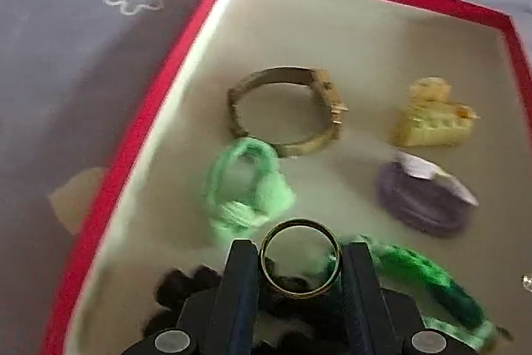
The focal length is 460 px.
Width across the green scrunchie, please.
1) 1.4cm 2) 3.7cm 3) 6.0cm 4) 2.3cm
2
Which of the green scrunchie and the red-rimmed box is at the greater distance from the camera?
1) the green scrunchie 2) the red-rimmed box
2
